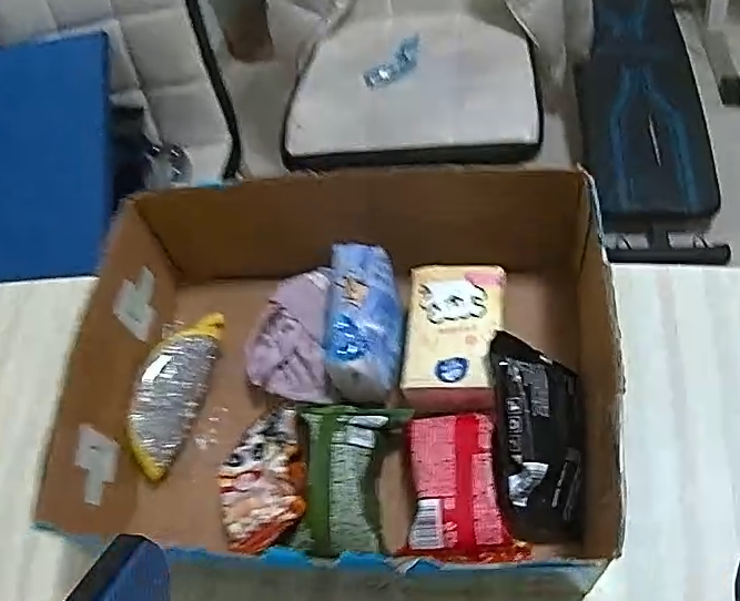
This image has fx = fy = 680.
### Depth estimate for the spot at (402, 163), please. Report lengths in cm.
Approx. 108.0 centimeters

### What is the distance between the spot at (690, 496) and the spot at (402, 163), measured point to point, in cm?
Approx. 77.5 centimeters

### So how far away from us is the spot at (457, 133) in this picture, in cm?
Approx. 106.2 centimeters

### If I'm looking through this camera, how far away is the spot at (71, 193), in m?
Approx. 0.981 meters

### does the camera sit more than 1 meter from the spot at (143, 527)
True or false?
False

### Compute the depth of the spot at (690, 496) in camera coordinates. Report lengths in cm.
Approx. 40.7 centimeters

